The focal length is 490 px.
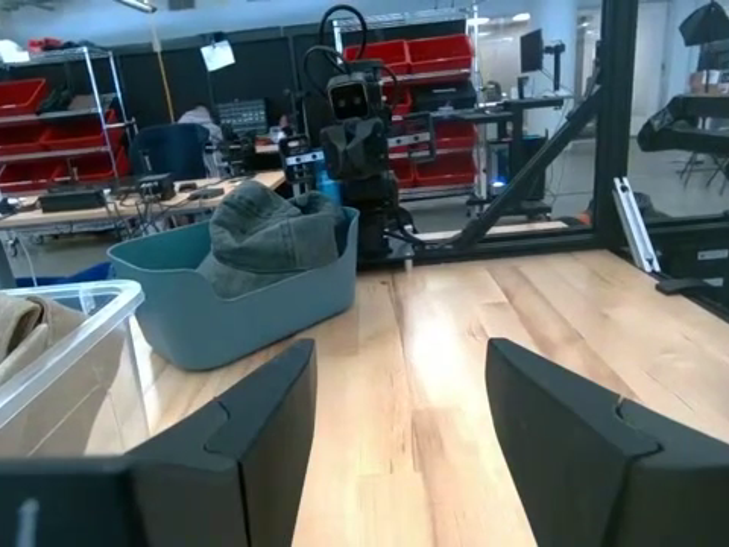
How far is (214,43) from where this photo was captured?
12.131ft

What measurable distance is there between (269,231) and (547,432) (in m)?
0.50

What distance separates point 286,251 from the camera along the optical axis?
55.6cm

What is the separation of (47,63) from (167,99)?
3.100ft

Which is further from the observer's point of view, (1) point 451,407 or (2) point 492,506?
(1) point 451,407

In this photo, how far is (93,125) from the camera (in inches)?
145.16

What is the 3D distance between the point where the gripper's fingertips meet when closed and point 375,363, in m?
0.38

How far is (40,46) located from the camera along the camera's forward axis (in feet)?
11.95

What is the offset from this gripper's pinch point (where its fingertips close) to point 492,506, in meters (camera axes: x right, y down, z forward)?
(0.072, 0.126, 0.197)

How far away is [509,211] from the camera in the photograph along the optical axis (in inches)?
31.68

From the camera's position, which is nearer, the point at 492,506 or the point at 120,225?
the point at 492,506

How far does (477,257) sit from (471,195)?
3055mm

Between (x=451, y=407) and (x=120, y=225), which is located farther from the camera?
(x=120, y=225)

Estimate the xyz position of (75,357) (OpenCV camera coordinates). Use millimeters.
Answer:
(-145, 42, 242)

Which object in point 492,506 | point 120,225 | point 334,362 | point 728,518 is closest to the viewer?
point 728,518

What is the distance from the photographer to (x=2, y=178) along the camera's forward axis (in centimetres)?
373.6

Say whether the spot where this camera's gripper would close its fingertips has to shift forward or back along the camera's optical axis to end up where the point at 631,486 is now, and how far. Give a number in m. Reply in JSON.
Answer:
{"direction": "back", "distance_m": 0.052}

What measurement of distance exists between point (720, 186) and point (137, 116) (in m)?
3.98

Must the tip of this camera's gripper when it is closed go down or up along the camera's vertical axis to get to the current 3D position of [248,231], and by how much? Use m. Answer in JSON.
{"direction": "up", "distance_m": 0.070}

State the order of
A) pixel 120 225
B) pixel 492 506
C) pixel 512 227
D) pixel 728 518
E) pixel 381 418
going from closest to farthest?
pixel 728 518 < pixel 492 506 < pixel 381 418 < pixel 512 227 < pixel 120 225

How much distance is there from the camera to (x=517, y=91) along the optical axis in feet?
11.96

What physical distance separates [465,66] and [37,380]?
3882mm

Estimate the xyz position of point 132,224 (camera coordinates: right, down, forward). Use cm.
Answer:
(-95.1, -20.2, 200.3)

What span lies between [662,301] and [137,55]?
13.559ft

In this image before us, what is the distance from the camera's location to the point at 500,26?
3.58 metres

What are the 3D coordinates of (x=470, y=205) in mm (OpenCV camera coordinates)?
(752, -482, 3531)

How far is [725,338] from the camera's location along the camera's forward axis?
474 millimetres
